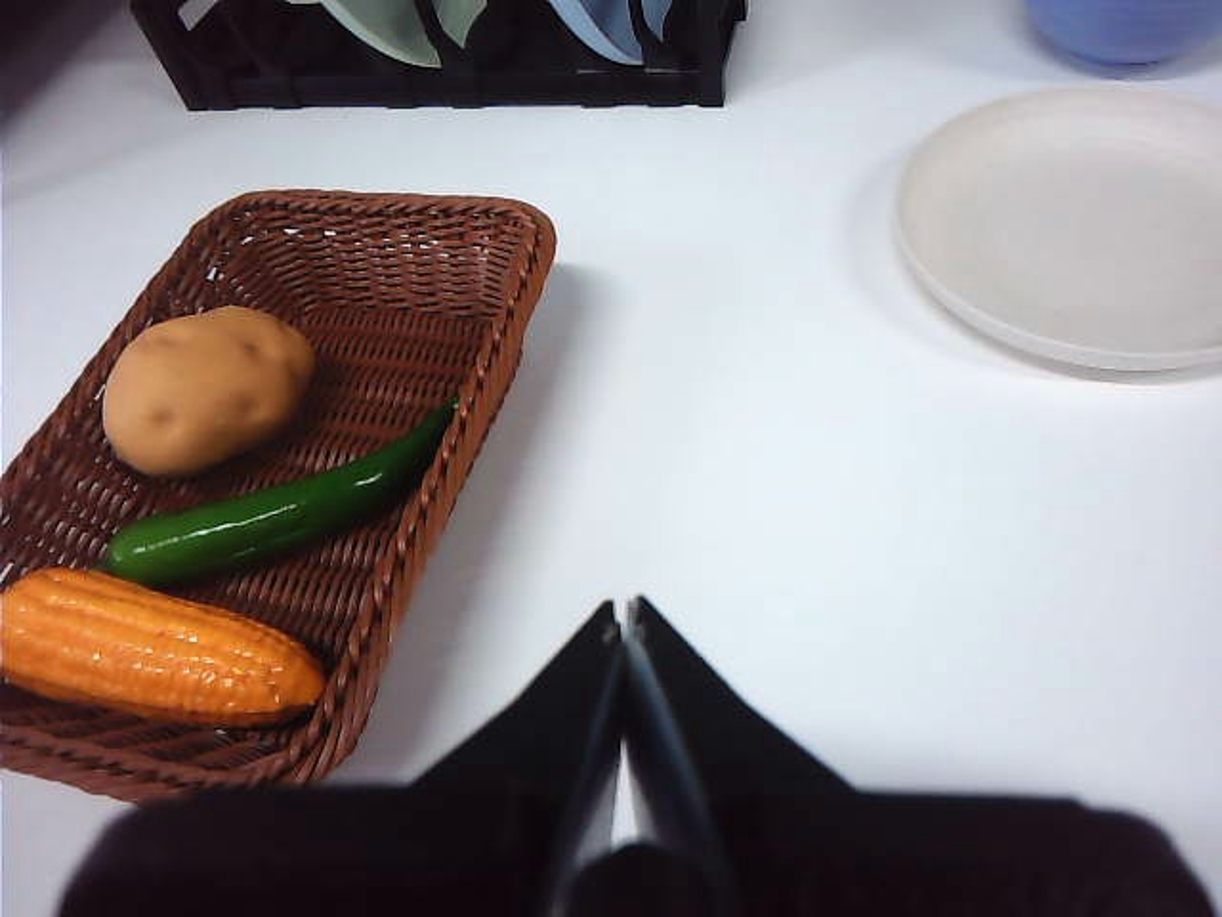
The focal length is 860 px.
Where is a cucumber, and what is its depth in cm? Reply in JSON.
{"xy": [268, 514], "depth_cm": 34.2}
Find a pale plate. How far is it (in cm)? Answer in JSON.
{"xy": [1070, 220], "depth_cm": 43.7}
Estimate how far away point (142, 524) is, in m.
0.339
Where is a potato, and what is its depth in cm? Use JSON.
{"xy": [207, 384], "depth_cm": 35.1}
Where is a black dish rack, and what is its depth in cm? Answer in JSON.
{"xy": [447, 67], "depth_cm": 56.4}
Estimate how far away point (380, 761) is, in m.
0.321
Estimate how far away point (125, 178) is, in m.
0.582
